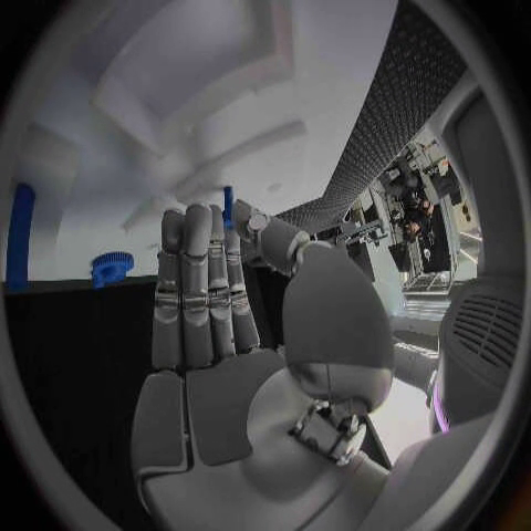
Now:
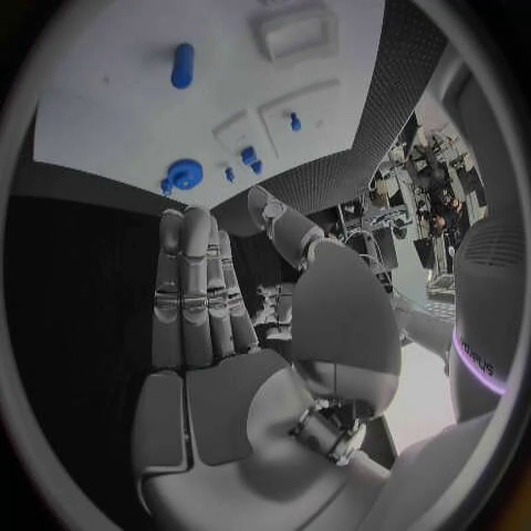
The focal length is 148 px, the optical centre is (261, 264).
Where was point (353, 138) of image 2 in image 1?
[325, 188]
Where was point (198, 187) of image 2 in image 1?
[139, 265]
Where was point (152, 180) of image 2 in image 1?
[84, 273]
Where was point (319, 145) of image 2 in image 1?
[281, 203]
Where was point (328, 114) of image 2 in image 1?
[290, 172]
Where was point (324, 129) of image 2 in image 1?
[286, 188]
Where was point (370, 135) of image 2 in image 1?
[348, 179]
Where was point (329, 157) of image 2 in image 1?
[296, 208]
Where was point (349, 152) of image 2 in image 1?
[321, 199]
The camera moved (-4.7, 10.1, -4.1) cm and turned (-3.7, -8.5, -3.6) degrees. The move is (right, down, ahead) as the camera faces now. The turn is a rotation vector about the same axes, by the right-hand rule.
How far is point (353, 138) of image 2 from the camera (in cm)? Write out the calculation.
Match in image 1: (325, 188)
Lens distortion: too large to triangulate
Depth by eye ~ 22.2 cm
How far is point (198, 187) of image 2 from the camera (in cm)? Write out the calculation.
Match in image 1: (139, 265)
Lens distortion: too large to triangulate
Depth by eye ~ 27.2 cm
